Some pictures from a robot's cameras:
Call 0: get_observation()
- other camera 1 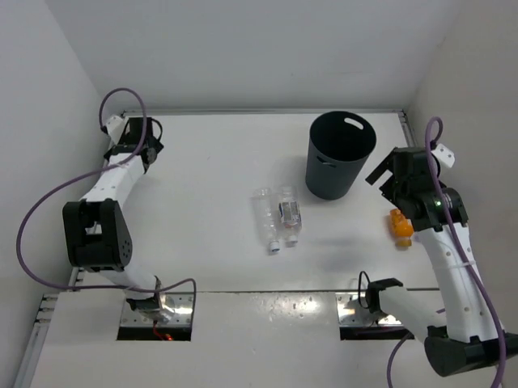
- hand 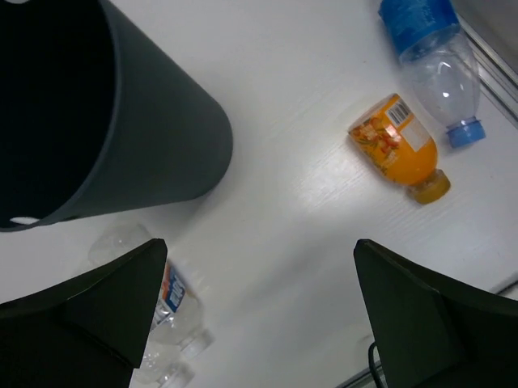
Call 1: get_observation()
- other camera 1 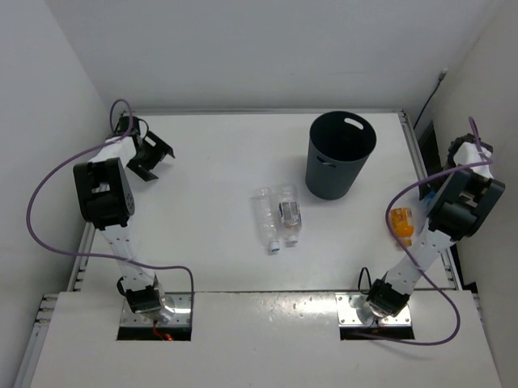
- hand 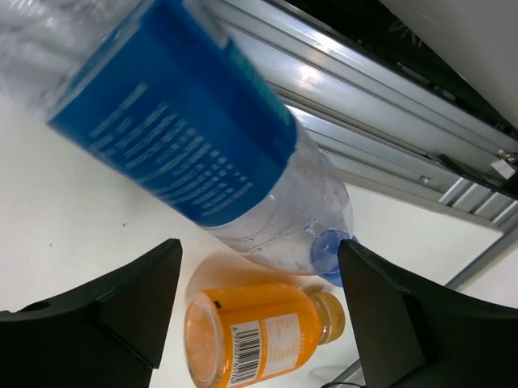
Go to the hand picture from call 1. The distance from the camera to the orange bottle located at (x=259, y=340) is 7.5 inches.
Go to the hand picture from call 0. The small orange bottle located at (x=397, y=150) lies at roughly 12.4 inches from the camera.
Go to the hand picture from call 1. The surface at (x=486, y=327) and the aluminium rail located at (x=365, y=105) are 6.7 inches apart.
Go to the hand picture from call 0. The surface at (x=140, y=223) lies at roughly 18.1 inches from the camera.
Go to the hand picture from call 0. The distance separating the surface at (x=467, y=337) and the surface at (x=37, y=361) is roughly 3.5 inches.
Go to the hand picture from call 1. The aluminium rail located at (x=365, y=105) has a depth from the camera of 7.8 inches.
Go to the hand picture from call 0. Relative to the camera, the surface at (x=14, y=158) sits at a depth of 11.7 inches.
